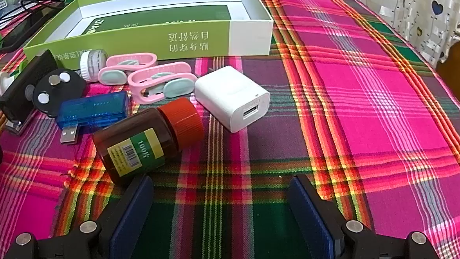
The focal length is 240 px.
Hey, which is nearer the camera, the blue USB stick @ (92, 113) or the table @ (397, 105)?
The blue USB stick
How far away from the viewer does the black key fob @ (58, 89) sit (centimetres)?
Roughly 15.8 cm
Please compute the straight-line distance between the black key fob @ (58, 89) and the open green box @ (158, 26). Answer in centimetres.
Roughly 9.4 cm
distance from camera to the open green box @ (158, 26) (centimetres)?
Roughly 17.8 cm
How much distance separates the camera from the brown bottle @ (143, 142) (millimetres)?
Roughly 110 mm
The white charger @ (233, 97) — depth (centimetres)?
Roughly 14.2 cm
